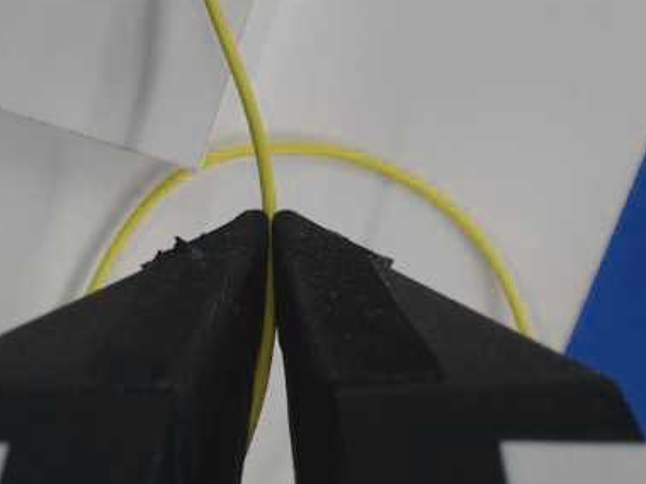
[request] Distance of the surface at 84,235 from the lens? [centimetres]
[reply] I'd say 22.1 cm.
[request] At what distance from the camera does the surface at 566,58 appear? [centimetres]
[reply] Its depth is about 22.4 cm.
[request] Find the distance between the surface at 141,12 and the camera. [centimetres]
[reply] I'd say 18.9 cm.
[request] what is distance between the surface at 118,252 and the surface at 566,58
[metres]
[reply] That's roughly 0.100 m.
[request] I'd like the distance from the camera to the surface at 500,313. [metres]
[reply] Around 0.239 m.
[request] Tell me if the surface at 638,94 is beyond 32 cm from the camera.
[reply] no
